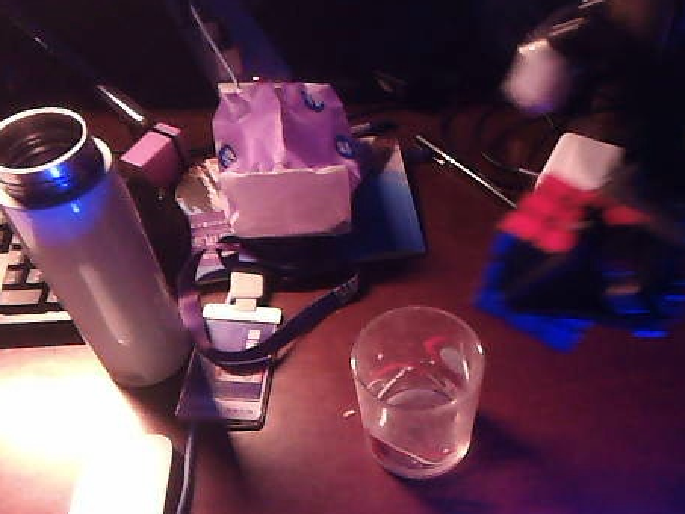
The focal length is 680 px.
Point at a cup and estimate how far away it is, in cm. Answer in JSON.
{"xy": [416, 357], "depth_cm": 46.1}
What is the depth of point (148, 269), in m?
0.447
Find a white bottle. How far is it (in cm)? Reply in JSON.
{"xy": [62, 195], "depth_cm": 37.3}
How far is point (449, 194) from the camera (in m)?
0.629
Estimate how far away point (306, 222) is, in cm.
55.6
